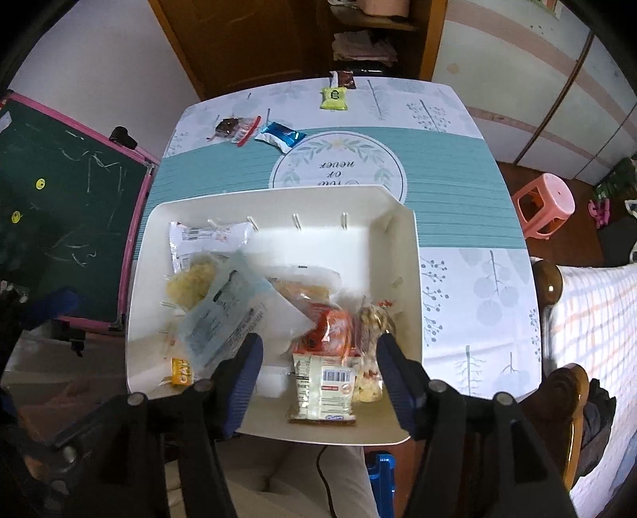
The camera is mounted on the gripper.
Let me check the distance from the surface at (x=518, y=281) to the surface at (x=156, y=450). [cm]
40.7 centimeters.
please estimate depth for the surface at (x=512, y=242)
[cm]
28.2 centimeters.
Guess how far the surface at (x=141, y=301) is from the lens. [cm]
23.8 centimeters.
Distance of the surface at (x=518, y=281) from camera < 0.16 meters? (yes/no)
No.
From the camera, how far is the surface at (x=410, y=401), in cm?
7.2 centimeters.
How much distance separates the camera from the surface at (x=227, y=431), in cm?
6.4 centimeters.
